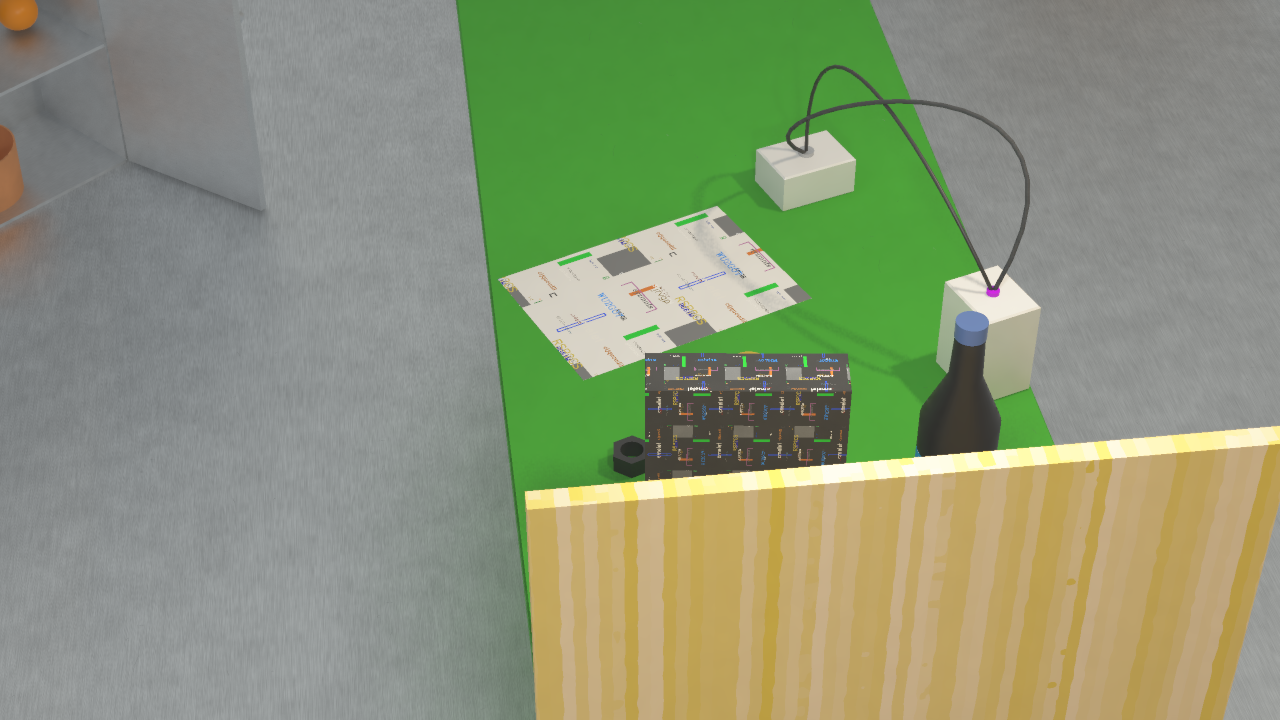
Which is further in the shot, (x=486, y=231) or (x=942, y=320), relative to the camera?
(x=486, y=231)

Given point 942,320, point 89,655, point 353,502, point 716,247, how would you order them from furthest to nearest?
point 353,502, point 89,655, point 716,247, point 942,320

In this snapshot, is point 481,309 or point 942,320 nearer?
point 942,320

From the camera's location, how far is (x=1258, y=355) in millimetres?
3355

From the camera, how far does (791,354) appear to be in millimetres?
1906

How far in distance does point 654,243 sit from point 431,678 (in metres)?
0.715

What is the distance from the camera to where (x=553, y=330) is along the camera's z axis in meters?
2.380

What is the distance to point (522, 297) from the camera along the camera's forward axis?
2427mm

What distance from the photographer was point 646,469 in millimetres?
1928

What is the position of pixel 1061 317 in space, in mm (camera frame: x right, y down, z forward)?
(683, -69, 3431)

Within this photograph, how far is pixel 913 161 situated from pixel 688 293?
15.45 inches

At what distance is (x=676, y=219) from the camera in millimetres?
2545

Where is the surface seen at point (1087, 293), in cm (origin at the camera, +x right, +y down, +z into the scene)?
(73.6, -10.9, 348.0)

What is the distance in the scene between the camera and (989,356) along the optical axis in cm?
223.7

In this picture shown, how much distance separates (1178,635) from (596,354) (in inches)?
31.80

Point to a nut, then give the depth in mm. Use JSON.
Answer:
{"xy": [627, 462], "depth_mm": 2180}

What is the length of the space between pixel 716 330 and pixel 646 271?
135 millimetres

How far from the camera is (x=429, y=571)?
298.7 centimetres
